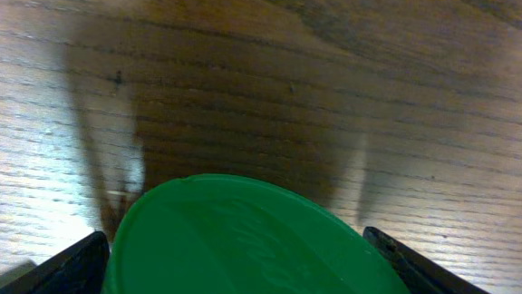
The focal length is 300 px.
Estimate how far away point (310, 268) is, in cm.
6.8
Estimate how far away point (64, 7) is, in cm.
7.0
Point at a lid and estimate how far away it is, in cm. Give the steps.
Location: (228, 246)
Edge pixels: (115, 243), (368, 243)
Span in pixels = 368 - 115 = 253 px
Actual span: about 6.4 cm
Depth = focal length * actual span / span in pixels = 300 * 6.4 / 253 = 7.6 cm
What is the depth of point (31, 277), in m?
0.067
